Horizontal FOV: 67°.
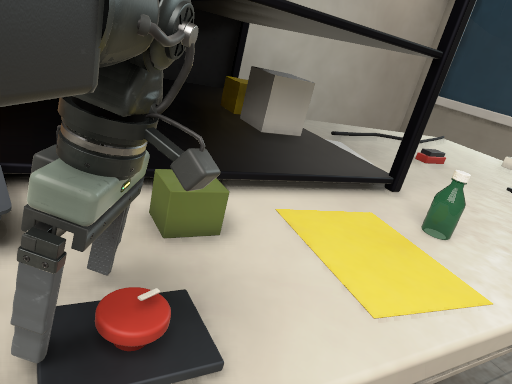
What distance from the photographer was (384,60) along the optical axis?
3.727 metres

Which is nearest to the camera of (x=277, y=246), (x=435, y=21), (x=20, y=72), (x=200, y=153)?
(x=20, y=72)

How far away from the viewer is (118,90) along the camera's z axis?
0.253m

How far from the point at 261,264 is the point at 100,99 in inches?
13.79

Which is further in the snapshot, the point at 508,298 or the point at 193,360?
the point at 508,298

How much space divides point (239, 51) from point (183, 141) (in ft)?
3.361

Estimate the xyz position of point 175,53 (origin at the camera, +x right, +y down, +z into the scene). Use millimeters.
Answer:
(-56, -96, 266)

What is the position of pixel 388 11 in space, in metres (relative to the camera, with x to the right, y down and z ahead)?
(1.204, -1.640, 3.500)

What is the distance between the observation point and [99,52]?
0.561 feet

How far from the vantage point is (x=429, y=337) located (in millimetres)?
479

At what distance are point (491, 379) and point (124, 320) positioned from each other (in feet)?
5.979

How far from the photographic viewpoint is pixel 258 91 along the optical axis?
1.100 metres

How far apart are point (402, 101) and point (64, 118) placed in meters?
4.276

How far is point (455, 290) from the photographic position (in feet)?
1.973

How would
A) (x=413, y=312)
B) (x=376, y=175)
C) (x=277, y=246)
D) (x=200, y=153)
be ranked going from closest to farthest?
(x=200, y=153), (x=413, y=312), (x=277, y=246), (x=376, y=175)

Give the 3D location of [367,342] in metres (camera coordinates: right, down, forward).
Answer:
(0.128, 0.173, 0.443)

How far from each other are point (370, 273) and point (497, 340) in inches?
7.44

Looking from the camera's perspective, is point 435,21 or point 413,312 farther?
point 435,21

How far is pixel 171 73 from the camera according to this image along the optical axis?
166.7cm

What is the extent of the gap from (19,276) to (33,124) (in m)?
0.579

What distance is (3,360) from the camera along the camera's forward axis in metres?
0.317

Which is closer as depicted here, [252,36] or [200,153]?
[200,153]

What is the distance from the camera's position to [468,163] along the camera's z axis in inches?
67.11
